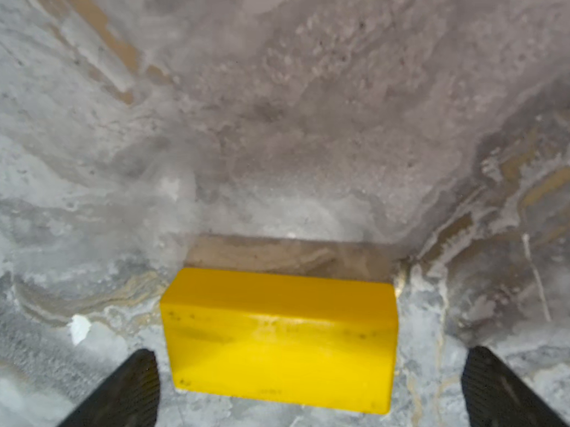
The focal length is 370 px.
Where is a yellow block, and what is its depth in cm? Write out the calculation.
Position in the image: (271, 338)
Opposite edges: (164, 330), (396, 349)
Apparent size = √((396 - 164)² + (349 - 330)²) = 233 px
True size ≈ 5.4 cm
Distance from the camera = focal length · true size / apparent size = 370 · 5.4 / 233 = 8.6 cm
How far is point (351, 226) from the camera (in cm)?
9.3
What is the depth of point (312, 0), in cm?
7.6
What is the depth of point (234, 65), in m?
0.083
